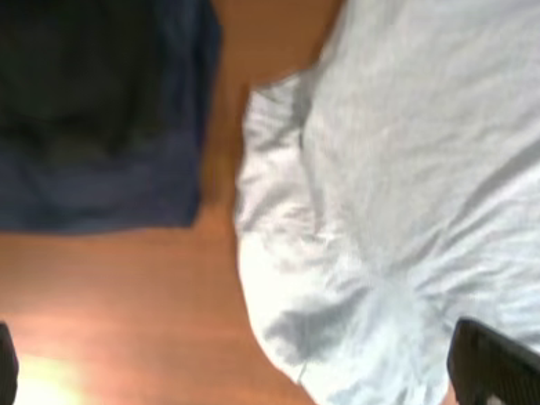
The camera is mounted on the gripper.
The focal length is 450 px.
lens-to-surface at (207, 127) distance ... 41.2 cm.
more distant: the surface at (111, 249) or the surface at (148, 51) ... The surface at (111, 249).
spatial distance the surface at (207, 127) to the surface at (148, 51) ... 8.6 cm.
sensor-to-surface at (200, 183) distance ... 39.3 cm.
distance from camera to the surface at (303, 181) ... 41.1 cm.
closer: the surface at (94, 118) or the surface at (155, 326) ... The surface at (94, 118).
